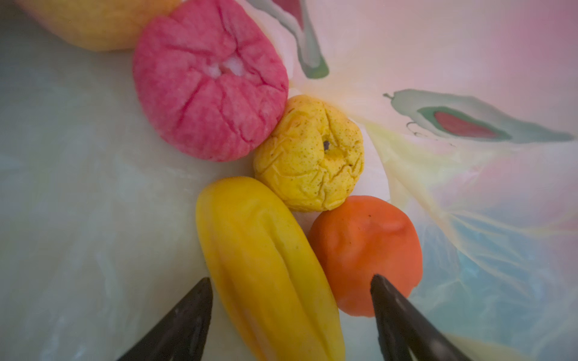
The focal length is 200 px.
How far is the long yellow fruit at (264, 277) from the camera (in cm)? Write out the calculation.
Actual size ≈ 4.9 cm
Opposite edges: (221, 299), (314, 254)
Size in the image = √((314 - 221)² + (299 - 254)²) = 103 px
Depth = focal length · actual size / size in the image = 200 · 4.9 / 103 = 9.5 cm
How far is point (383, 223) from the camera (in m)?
0.12
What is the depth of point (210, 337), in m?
0.11
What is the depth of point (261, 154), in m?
0.12
